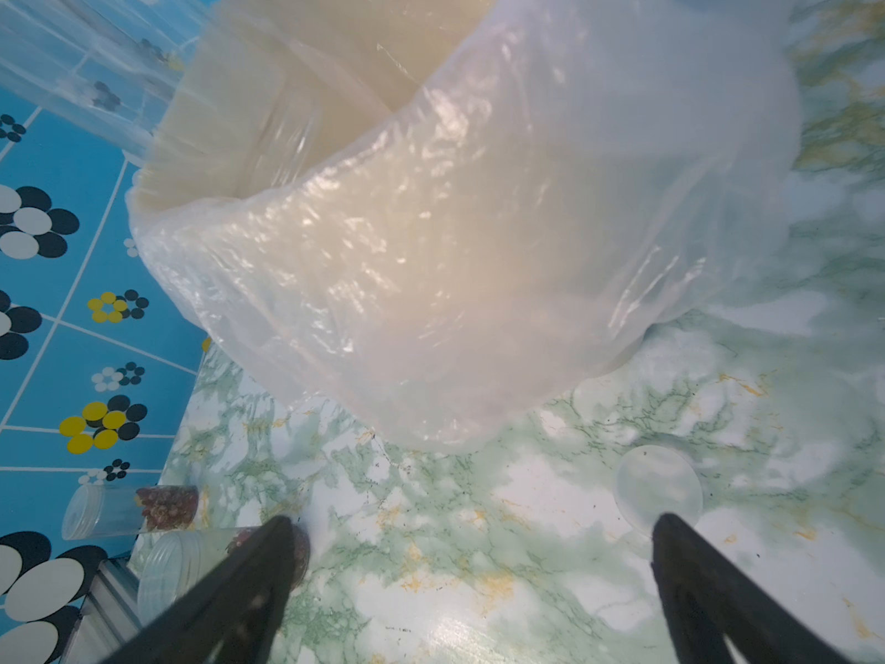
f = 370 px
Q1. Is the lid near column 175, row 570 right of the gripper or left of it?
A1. left

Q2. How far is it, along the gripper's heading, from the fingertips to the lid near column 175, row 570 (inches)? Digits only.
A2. 4.8

